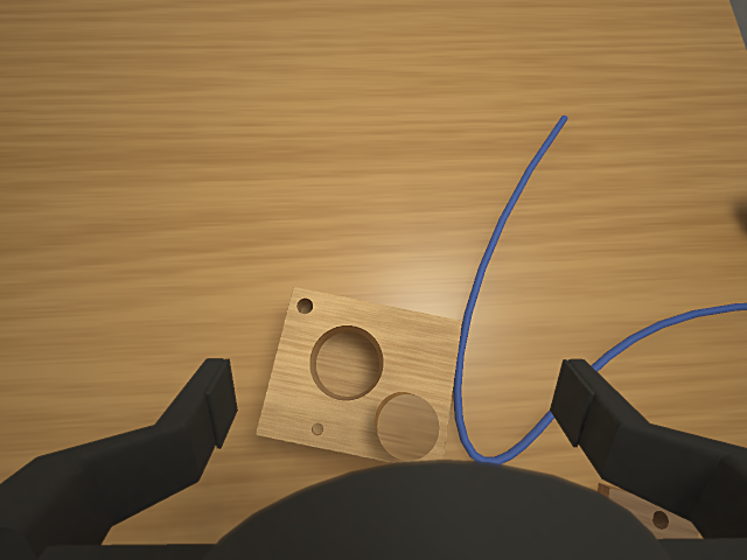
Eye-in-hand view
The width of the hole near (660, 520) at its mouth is 11 mm.
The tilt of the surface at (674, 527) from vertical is 89°.
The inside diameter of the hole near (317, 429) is 7 mm.
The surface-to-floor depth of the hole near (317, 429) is 6 mm.
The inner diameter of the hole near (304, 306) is 10 mm.
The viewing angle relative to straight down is 14°.
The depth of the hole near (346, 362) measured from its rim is 39 mm.
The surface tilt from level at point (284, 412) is 0°.
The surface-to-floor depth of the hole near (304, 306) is 20 mm.
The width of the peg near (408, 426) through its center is 33 mm.
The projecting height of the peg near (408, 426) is 25 mm.
